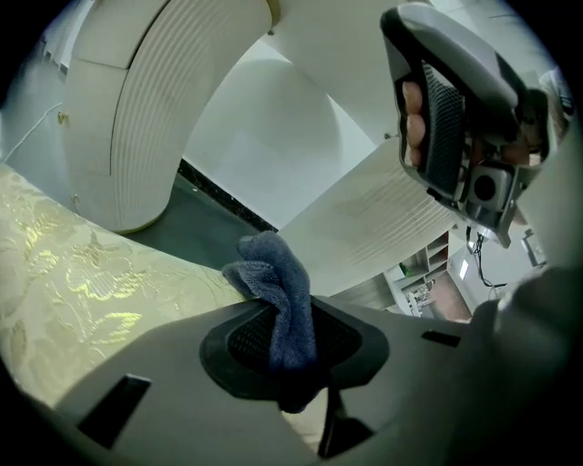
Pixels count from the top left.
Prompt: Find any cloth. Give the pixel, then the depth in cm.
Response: column 278, row 296, 9.1 cm

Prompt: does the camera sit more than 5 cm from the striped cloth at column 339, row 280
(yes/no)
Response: I don't see the striped cloth anywhere in the frame.

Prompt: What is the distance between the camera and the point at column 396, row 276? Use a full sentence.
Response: Measured from the camera, the point at column 396, row 276 is 93.7 cm away.

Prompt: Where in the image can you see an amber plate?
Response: The camera can't see the amber plate from here.

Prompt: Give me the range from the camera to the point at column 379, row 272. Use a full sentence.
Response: The photo places the point at column 379, row 272 at a depth of 33.0 cm.

